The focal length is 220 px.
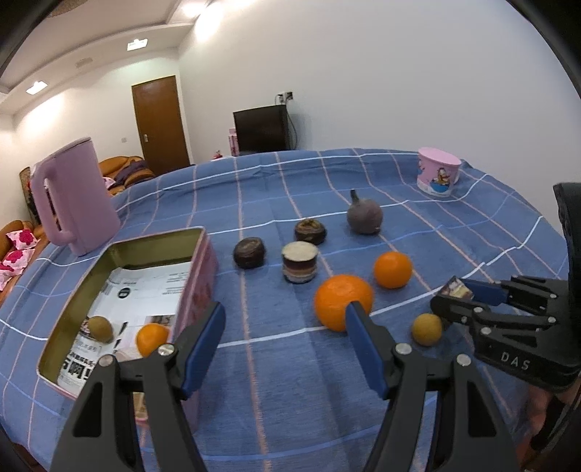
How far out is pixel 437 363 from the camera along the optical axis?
0.064 metres

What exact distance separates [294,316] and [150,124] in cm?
451.4

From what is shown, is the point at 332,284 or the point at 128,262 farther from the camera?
the point at 128,262

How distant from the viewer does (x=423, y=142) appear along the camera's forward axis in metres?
0.883

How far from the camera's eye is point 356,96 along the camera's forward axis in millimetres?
1057

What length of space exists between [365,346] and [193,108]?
4.148m

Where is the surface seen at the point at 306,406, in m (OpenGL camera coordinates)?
(0.014, -0.103, -0.118)

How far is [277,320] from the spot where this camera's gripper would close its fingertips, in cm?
5.6

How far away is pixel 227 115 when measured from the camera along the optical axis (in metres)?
2.305

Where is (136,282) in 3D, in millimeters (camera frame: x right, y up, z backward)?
(-183, -43, -229)

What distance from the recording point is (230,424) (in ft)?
0.353

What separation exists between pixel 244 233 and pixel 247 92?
2188mm

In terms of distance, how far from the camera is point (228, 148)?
261.5cm

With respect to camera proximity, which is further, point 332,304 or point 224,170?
point 224,170

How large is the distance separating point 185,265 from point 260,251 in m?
0.098

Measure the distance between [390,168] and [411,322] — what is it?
39.2 centimetres

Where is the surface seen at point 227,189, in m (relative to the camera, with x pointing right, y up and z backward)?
(-0.112, 0.116, -0.416)

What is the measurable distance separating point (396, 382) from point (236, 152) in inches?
98.62

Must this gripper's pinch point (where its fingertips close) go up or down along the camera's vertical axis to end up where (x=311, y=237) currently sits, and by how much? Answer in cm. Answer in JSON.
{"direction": "up", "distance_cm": 4.8}

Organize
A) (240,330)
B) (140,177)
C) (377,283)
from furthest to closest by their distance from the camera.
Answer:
(140,177), (377,283), (240,330)

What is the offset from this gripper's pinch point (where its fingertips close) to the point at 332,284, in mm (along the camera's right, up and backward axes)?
(37, 7, -37)

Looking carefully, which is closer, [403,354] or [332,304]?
[403,354]

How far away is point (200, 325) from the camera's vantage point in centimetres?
8.9

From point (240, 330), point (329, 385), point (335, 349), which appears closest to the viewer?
point (329, 385)

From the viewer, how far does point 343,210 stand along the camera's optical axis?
33.8 centimetres

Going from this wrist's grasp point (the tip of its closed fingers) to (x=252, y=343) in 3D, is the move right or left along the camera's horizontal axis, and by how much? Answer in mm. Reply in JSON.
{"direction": "left", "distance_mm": 25}

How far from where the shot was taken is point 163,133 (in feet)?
11.013
